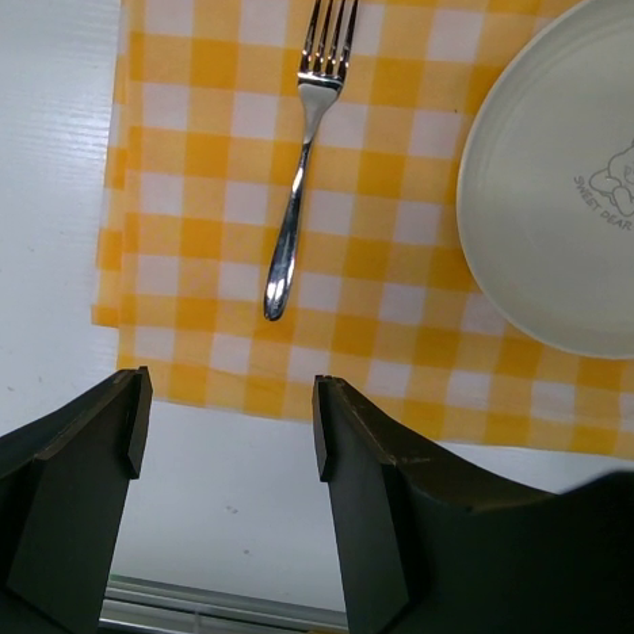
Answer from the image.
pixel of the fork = column 297, row 199
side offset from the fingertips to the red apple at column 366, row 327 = not in this picture
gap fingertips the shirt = no shirt in view
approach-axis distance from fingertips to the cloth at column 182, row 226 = 17.7cm
